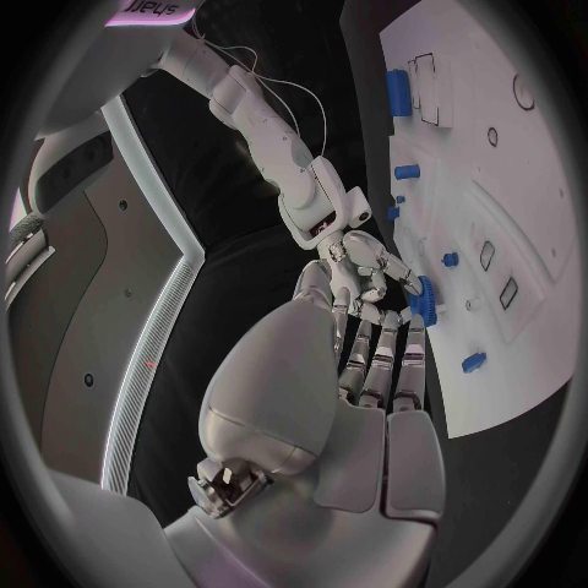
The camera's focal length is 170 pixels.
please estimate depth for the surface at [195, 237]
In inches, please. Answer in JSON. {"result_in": 53.9}
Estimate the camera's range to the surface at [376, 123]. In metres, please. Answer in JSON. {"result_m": 0.289}
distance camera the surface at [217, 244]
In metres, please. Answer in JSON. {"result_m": 1.447}
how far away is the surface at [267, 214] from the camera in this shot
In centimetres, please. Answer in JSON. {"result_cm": 117.6}
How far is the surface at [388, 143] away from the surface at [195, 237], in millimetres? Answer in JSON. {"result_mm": 1600}
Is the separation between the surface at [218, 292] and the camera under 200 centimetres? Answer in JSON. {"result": true}
